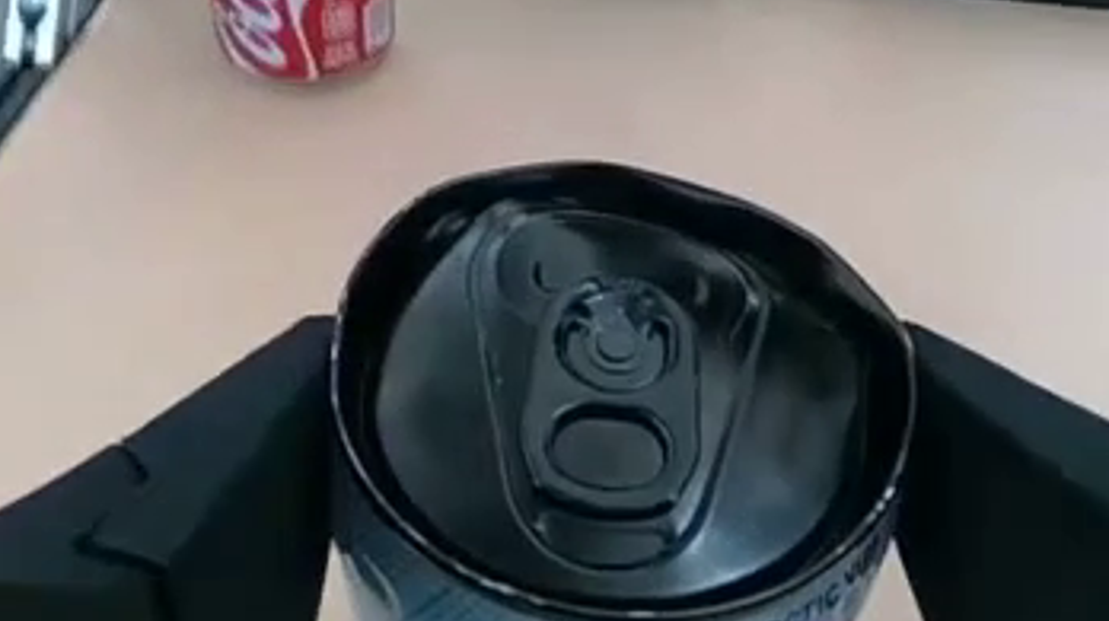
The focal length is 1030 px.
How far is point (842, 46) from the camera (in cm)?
41.7
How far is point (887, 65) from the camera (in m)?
0.41
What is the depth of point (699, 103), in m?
0.38
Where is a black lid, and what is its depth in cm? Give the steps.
Location: (623, 380)
Opposite edges: (343, 336), (899, 447)
Apparent size = sqrt((899 - 343)**2 + (447 - 336)**2) = 567 px
True size ~ 5.0 cm
Distance from the camera = focal length * true size / apparent size = 1030 * 5.0 / 567 = 9.1 cm
